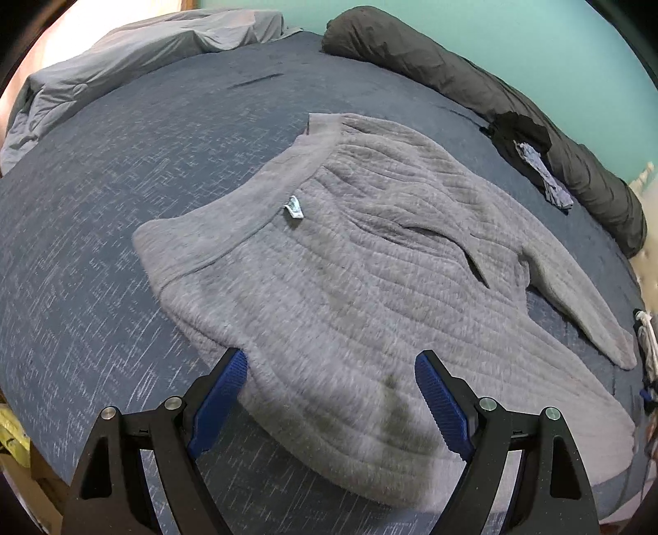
in the picture how much farther away the spot at (209, 85) is than the spot at (165, 372)
Around 8.1in.
Tell me the distance between the camera and the small white tag at (294, 207).
Around 7.2in.
What's the camera's distance to the grey sweater at (370, 296)?
Around 6.6in.
distance from camera to the spot at (140, 235)?
Around 4.5in.
What margin of depth does the spot at (406, 194) have over the spot at (378, 453)?
Around 3.3in.
Guess how far the spot at (188, 457) is from the lens.
Around 1.9in.
Quick one: depth of the spot at (415, 183)?
Around 8.5in.
